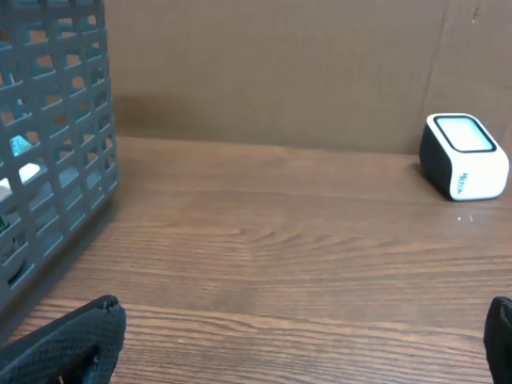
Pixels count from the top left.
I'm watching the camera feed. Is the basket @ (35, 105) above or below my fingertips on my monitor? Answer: Above.
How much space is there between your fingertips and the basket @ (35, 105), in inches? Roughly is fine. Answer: 11 inches.
